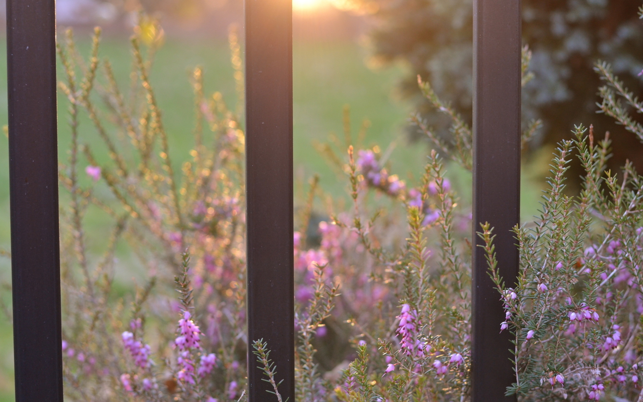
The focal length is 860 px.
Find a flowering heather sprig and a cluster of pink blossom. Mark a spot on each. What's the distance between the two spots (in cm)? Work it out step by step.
Flowering heather sprig: pixel (410, 332), depth ~ 51.3 cm
Cluster of pink blossom: pixel (187, 347), depth ~ 53.8 cm
Difference in the image plane ~ 13.7 cm
Depth difference = 53.8 - 51.3 = 2.5 cm
Straight-line distance = sqrt(difference in the image plane**2 + depth difference**2) = sqrt(13.7**2 + 2.5**2) = 13.9 cm
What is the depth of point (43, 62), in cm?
48.8
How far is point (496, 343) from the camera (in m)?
0.500
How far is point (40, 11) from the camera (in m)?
0.488
